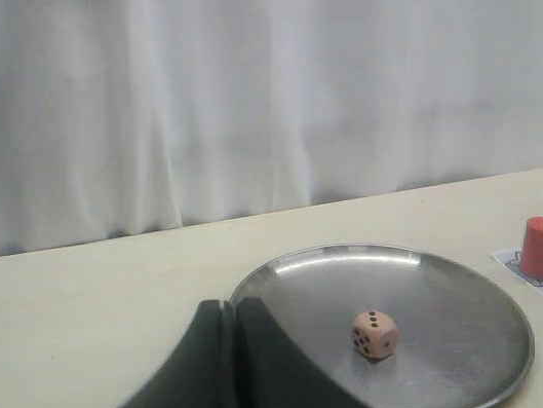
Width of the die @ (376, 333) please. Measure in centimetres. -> About 3.5 cm
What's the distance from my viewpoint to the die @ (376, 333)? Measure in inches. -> About 15.7 in
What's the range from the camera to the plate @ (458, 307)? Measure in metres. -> About 0.462 m
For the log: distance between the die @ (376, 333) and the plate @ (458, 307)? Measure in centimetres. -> About 11.1 cm
